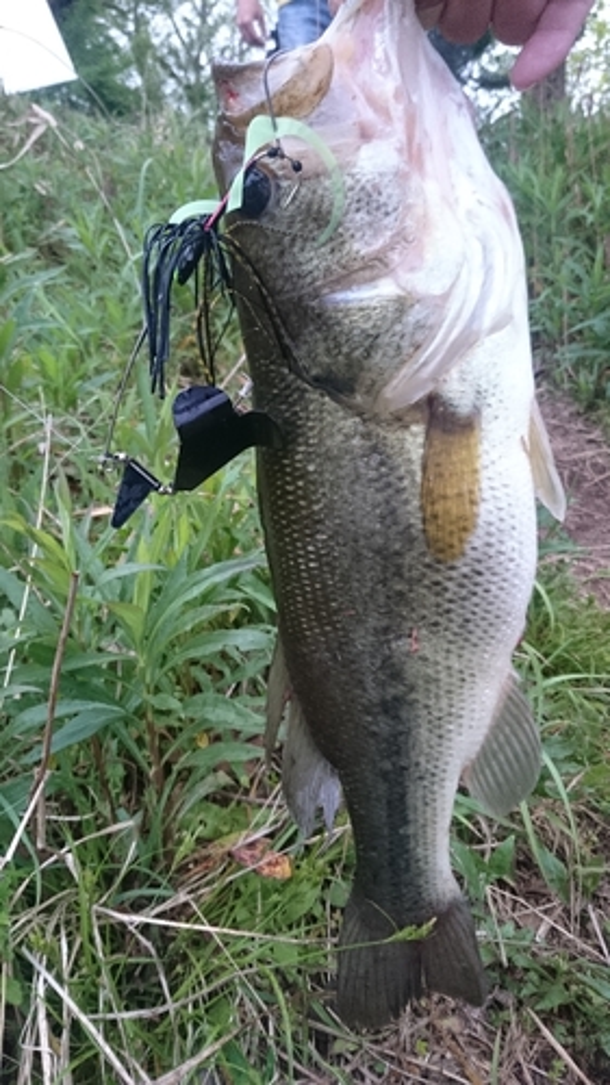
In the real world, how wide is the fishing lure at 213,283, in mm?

42 mm

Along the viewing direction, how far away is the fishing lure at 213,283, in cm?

41.7 cm

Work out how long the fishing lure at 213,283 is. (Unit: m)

0.130 m

